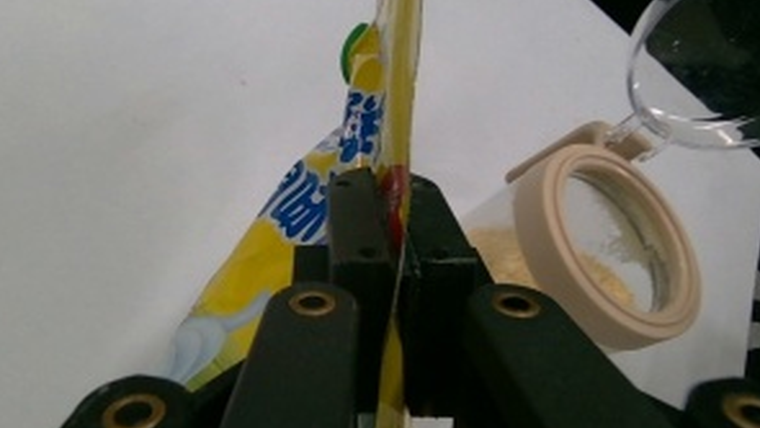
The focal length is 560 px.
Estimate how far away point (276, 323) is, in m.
0.07
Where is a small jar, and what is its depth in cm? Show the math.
Location: (547, 241)
Opposite edges: (539, 155), (635, 346)
Span in pixels = √((635 − 539)² + (346 − 155)²) = 214 px
Physical span ≈ 7.7 cm
Distance = focal length × physical span / span in pixels = 560 × 7.7 / 214 = 20.1 cm
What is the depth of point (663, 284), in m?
0.22
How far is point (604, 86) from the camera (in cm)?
42.9
